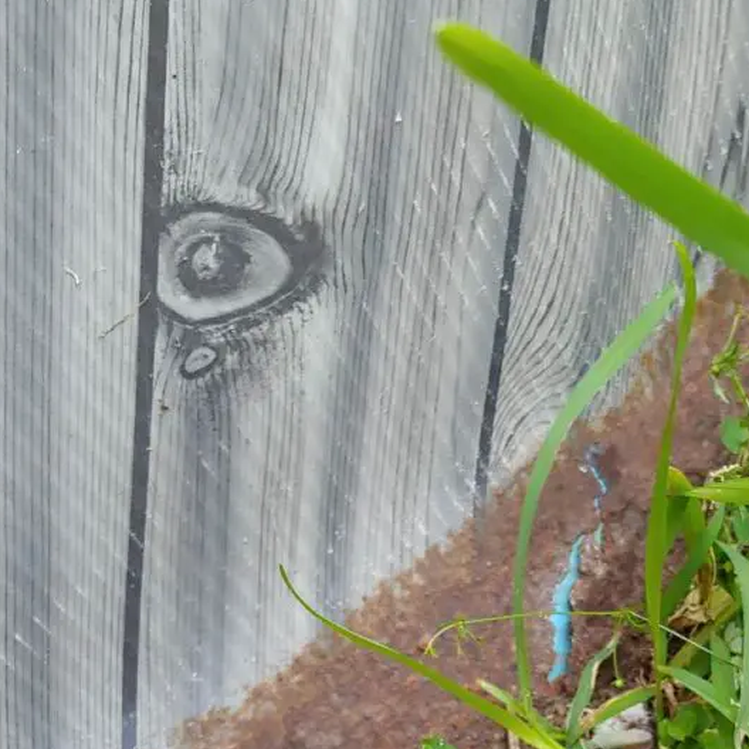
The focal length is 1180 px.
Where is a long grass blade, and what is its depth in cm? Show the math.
Position in the image: (663, 470)
Edge pixels: (654, 661), (683, 246)
Span in the image = √((683 − 654)² + (661 − 246)²) = 416 px
True span ≈ 9.6 cm
Distance from the camera = focal length × true span / span in the image = 1180 × 9.6 / 416 = 27.2 cm
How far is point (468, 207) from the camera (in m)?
0.33
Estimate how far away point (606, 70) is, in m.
0.34
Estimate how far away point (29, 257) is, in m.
0.29
